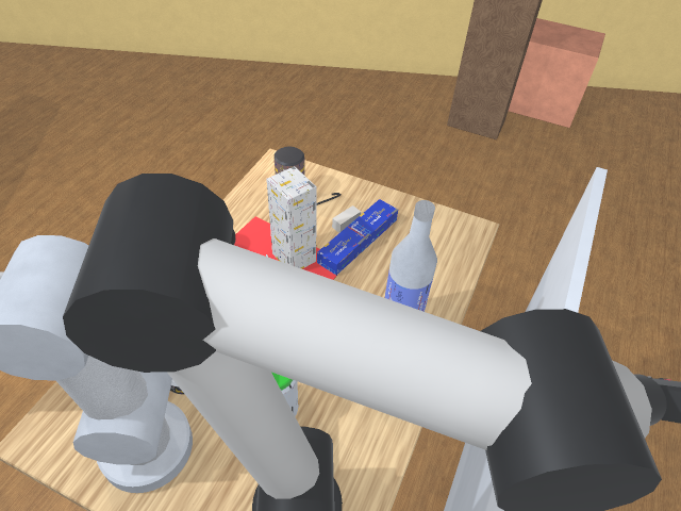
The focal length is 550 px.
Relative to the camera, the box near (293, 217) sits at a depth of 995 mm.
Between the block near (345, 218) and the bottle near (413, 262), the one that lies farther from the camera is the block.
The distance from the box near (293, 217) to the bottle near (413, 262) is 250 mm.
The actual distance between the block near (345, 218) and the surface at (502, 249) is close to 1382 mm.
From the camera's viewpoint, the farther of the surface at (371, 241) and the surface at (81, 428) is the surface at (371, 241).
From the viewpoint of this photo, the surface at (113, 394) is 667 mm away.
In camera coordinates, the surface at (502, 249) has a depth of 2379 mm.
